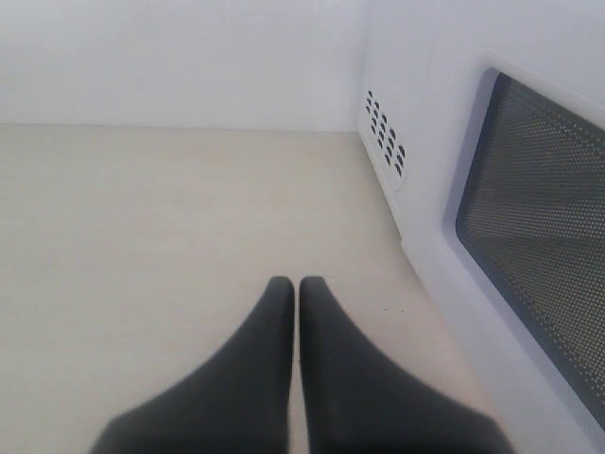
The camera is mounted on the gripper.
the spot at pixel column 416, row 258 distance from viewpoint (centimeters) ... 41
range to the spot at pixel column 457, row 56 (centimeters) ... 32
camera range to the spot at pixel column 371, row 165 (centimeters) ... 61
